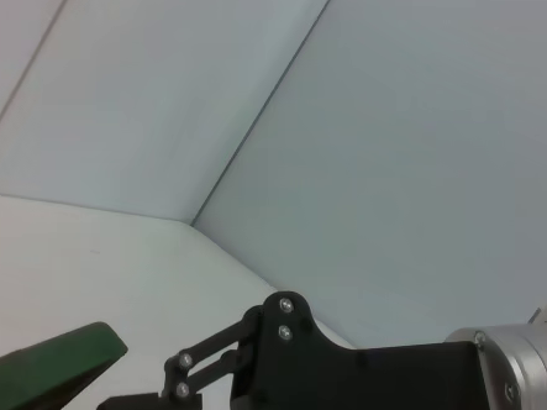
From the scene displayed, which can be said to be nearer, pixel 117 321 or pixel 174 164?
pixel 117 321

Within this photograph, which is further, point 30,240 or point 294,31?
point 294,31

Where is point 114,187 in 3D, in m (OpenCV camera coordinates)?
(-0.153, -0.017, 0.726)

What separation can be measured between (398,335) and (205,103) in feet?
1.069

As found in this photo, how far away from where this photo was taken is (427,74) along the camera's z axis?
2.688ft

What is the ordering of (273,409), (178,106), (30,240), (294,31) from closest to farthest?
(273,409) < (30,240) < (178,106) < (294,31)

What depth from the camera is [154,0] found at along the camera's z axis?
0.615 metres

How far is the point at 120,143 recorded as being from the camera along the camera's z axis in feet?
2.264

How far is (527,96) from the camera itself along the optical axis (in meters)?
0.783

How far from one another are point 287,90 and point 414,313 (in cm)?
29.2

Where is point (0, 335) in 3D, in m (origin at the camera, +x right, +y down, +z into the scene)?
(-0.148, 0.071, 0.408)

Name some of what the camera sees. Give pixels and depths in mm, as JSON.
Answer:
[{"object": "green lid", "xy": [0, 392], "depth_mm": 208}]

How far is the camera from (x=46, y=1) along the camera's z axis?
0.521 m

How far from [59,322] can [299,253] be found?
430 mm

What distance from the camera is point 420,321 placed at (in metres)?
0.812

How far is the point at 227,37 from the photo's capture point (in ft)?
2.424

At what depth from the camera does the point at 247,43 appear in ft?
2.547

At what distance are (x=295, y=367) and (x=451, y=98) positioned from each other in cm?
61.1
